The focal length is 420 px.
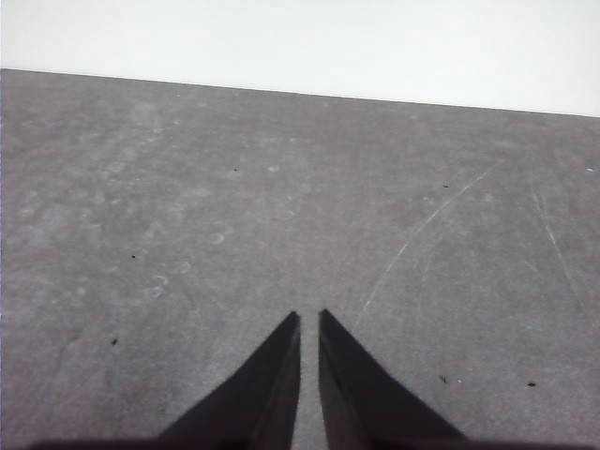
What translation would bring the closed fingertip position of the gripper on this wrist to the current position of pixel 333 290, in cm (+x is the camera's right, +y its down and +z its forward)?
(1.8, 2.0, 19.0)

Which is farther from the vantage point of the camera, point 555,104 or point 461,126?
point 555,104

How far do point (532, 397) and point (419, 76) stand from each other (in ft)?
1.880

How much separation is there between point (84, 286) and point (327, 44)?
0.542 m

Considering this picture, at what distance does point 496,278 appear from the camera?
34.0cm

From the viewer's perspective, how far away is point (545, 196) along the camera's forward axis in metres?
0.471

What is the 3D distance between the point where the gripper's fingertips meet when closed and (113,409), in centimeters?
15.6

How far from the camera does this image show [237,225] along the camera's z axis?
375mm

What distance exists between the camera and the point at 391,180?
475 millimetres

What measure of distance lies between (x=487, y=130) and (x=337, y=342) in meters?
0.624

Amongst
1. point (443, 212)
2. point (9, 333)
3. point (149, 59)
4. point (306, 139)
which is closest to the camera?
point (9, 333)

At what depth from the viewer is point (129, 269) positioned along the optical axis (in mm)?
315

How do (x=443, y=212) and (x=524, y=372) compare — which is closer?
(x=524, y=372)

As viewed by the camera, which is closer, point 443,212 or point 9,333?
point 9,333

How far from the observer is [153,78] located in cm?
72.0

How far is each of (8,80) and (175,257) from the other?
561mm

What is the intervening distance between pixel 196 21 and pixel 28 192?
409mm

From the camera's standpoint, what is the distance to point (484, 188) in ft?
1.557

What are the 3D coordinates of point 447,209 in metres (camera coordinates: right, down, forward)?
(0.142, -0.014, 0.429)

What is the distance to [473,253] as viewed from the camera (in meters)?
0.367

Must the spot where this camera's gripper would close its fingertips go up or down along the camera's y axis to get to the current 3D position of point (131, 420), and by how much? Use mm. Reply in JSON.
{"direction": "down", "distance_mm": 71}

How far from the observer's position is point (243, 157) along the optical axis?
1.624 feet

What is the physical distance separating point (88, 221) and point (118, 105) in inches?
12.19

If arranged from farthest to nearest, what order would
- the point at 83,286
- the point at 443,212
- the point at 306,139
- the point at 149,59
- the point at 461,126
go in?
1. the point at 149,59
2. the point at 461,126
3. the point at 306,139
4. the point at 443,212
5. the point at 83,286

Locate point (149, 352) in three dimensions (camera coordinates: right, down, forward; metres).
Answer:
(-0.094, 0.077, 0.254)

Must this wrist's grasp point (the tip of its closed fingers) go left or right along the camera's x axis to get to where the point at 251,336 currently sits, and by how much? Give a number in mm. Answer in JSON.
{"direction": "left", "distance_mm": 37}

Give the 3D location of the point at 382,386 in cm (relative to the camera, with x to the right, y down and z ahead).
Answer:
(1.4, 3.1, 8.1)
